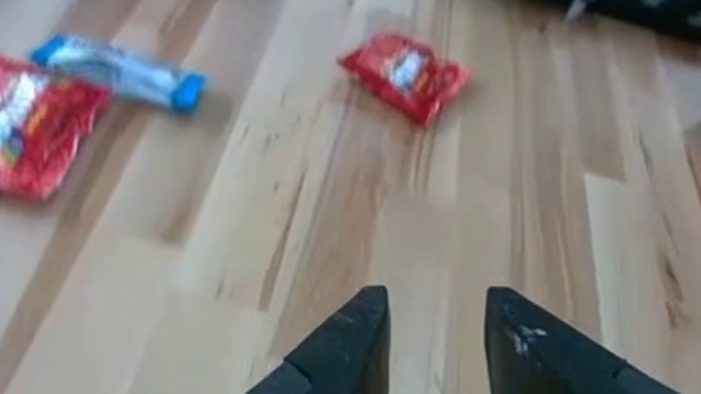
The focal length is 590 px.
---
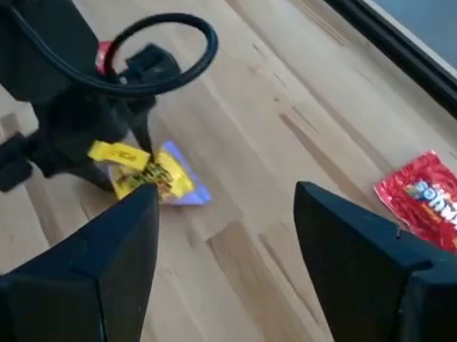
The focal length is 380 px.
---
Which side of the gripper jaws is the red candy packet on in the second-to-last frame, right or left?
left
